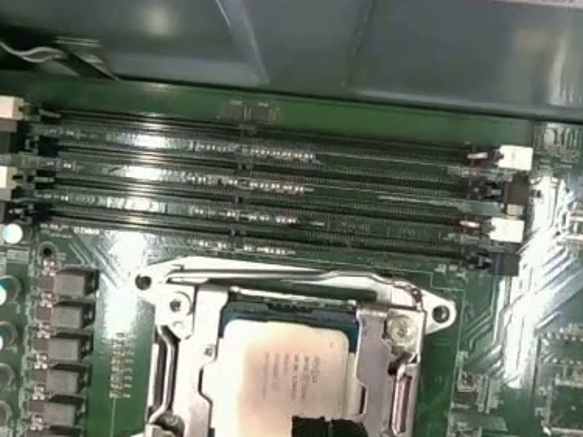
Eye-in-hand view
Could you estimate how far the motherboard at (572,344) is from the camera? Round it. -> about 20cm
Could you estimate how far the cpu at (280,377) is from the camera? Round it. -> about 19cm
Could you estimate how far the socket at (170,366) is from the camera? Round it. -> about 19cm
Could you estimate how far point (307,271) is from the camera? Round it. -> about 19cm
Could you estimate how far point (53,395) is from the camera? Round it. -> about 20cm
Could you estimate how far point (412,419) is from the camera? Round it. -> about 19cm
